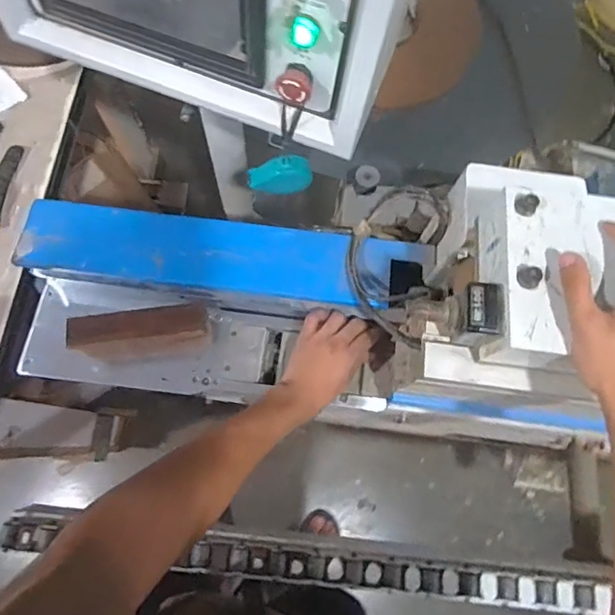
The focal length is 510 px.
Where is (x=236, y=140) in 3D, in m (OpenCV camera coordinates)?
(-0.118, -0.282, 0.827)

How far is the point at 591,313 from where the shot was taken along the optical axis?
419 mm

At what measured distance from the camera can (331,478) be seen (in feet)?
5.269

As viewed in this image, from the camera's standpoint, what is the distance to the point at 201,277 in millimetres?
734

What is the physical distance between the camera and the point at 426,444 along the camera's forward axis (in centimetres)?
164.2

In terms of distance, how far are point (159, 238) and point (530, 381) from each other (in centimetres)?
50.7

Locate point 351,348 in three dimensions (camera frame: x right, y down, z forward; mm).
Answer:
(60, 49, 707)

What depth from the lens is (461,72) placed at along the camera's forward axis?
899 millimetres

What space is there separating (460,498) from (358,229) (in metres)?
1.206

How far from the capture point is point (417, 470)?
1640 millimetres

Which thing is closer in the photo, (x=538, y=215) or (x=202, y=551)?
(x=538, y=215)

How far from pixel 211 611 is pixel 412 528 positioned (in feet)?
3.657

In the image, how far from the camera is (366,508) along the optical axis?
1627 mm

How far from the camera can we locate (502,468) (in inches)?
64.41

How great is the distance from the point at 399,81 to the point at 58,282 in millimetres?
692

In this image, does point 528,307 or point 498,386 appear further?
point 498,386

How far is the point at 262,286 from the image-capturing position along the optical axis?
74.4 cm

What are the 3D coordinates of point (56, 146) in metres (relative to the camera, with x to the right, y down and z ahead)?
(-0.439, -0.285, 0.875)

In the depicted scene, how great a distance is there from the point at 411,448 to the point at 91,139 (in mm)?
1363

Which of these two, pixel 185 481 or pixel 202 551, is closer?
pixel 185 481

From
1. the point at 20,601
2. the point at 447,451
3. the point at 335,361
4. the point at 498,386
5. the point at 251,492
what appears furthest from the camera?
the point at 447,451

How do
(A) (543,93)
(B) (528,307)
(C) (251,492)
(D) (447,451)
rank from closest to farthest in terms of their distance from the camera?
(B) (528,307), (A) (543,93), (C) (251,492), (D) (447,451)

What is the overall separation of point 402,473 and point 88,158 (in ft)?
4.373
